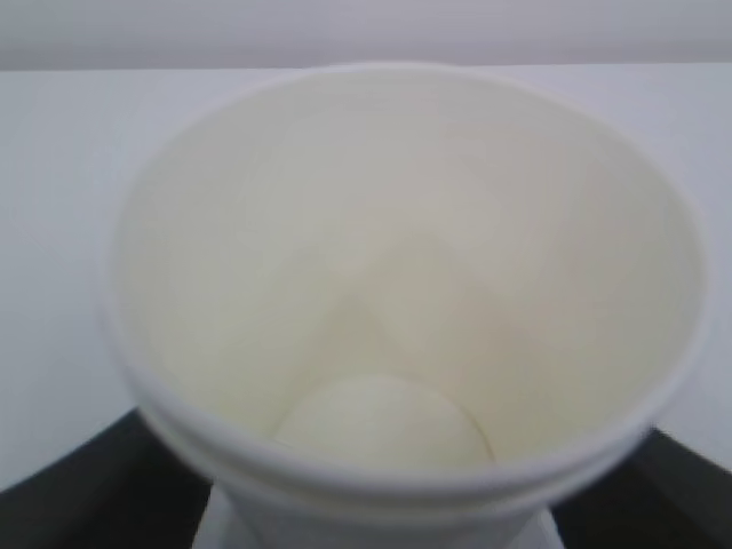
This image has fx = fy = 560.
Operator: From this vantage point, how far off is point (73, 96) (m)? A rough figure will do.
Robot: 0.26m
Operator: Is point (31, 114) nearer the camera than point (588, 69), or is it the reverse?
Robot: point (31, 114)
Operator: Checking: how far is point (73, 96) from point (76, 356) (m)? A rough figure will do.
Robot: 0.15m
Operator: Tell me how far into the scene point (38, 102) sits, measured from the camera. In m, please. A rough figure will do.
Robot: 0.25m
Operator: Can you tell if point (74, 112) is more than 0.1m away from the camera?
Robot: yes
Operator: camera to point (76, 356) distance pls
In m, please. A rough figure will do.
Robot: 0.16m
